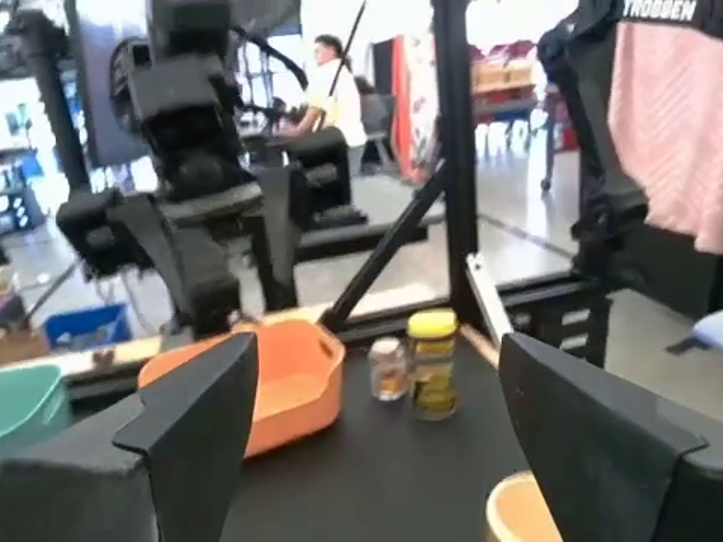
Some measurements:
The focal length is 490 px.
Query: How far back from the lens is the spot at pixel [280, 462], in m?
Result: About 0.481 metres
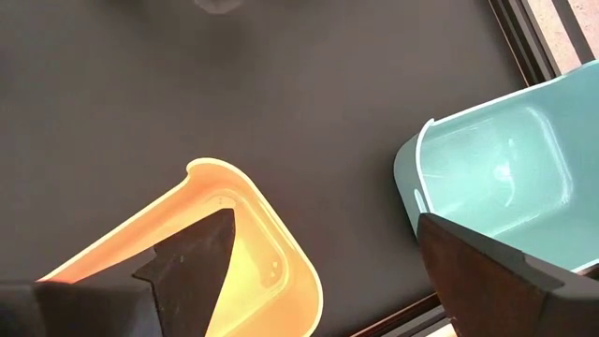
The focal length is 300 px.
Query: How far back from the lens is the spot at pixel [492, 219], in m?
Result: About 0.304 metres
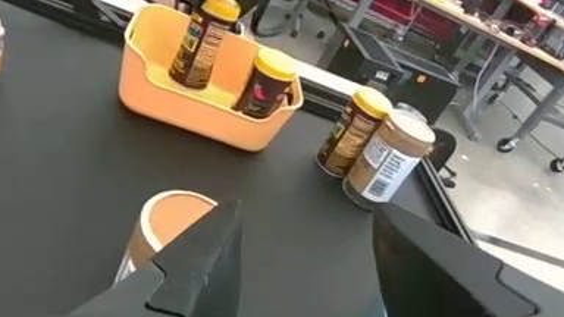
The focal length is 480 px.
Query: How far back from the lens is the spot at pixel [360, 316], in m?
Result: About 0.432 metres
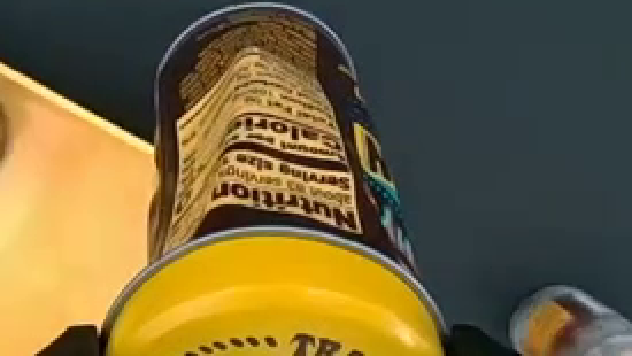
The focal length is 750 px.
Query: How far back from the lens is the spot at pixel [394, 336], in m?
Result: About 0.088 metres
